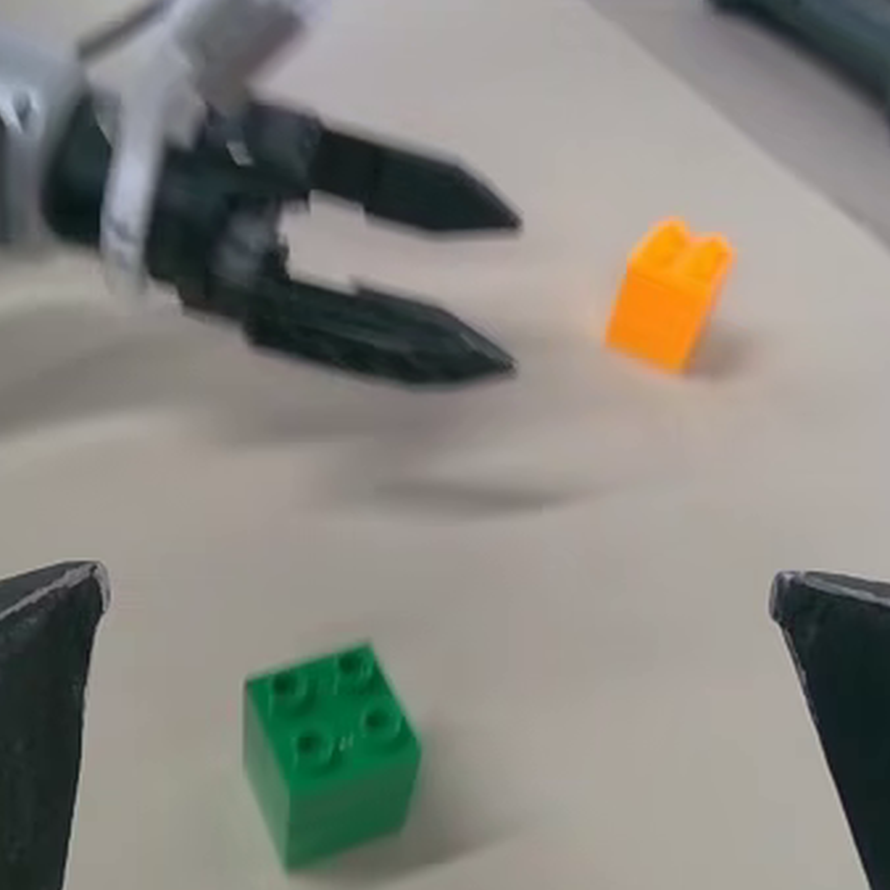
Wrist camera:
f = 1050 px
1. If your eyes travel up the frame, which of the green cube at (330,735) or the orange-yellow cube at (675,272) is the final one they meet?
the orange-yellow cube
2. Would a coin placed midway between the orange-yellow cube at (675,272) and the green cube at (330,735) be on the left of the green cube at (330,735) in the photo?
no
3. After a 180-degree roll of the camera about its lens axis, is the orange-yellow cube at (675,272) pictured to the right or left of the green cube at (330,735)?
left
